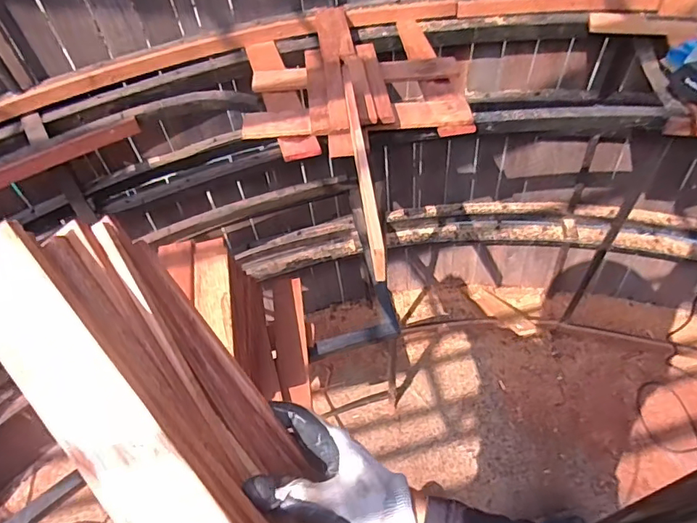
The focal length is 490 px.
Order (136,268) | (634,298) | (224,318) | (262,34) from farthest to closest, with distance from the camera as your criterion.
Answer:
(634,298)
(262,34)
(224,318)
(136,268)

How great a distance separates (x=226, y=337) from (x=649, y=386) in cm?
124.7

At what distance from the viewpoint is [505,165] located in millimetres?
1409

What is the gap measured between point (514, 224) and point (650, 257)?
421 mm

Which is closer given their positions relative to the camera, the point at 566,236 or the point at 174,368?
the point at 174,368

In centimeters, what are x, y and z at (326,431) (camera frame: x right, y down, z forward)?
(-1.8, 13.6, 39.3)

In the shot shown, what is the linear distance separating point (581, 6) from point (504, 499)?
1207 mm

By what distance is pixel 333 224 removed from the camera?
4.830 ft

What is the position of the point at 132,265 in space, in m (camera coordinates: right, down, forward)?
(-0.172, 0.003, 0.389)

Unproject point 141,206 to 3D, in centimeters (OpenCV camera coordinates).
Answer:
(-52.8, -14.0, 124.7)

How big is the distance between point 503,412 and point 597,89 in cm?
90.5

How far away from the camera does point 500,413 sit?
4.560 ft

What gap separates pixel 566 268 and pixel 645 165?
0.37 metres

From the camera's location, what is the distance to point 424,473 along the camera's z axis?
4.294 feet

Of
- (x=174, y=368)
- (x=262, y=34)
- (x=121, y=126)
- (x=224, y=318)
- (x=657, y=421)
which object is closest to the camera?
(x=174, y=368)

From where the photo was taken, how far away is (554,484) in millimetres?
1264

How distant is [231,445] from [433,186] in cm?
121.2

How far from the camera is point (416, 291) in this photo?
1651 millimetres

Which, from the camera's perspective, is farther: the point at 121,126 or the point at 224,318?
the point at 121,126

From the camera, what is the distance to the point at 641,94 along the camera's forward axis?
1232 millimetres

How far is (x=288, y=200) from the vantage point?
4.106ft

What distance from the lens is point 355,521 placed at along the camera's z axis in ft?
1.13
